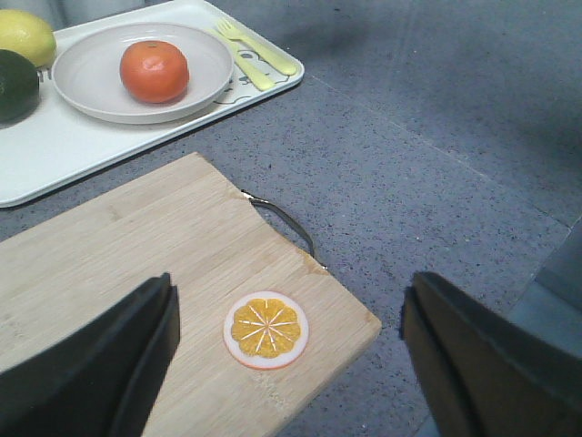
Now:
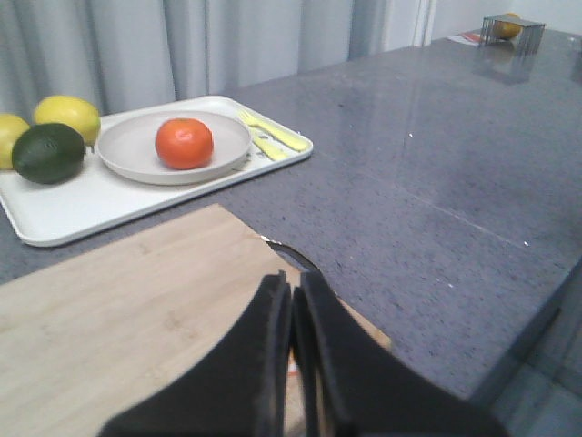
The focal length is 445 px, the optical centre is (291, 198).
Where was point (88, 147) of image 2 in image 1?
[44, 71]
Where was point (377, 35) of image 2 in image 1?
out of view
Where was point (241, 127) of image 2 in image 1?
[220, 46]
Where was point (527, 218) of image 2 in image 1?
[535, 163]
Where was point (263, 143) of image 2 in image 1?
[246, 64]
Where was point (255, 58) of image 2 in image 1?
out of view
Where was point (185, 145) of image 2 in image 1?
[156, 76]
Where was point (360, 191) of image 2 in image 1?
[355, 129]
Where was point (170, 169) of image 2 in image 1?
[140, 104]
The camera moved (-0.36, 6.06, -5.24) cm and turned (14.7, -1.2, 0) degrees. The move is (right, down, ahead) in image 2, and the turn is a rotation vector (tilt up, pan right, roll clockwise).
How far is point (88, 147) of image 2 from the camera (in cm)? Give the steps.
In image 1: (44, 71)
Lens distortion: small
With the camera's turn undone = (44, 71) rotated by (-14.7, 1.2, 0) degrees = (65, 189)
Disparity in y = 189 - 147 = 42 px
Pixels from centre = 189 - 198 = -9 px
Depth = (focal length × move down - pixels from centre × move ahead) / disparity = (445 × 6.06 - (-9) × (-5.24)) / 42 = (2696.7 - 47.16) / 42 = 2649.54 / 42 = 63.1 cm
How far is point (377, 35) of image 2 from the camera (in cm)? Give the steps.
In image 1: out of view, so can't triangulate
Depth ≈ 113.2 cm
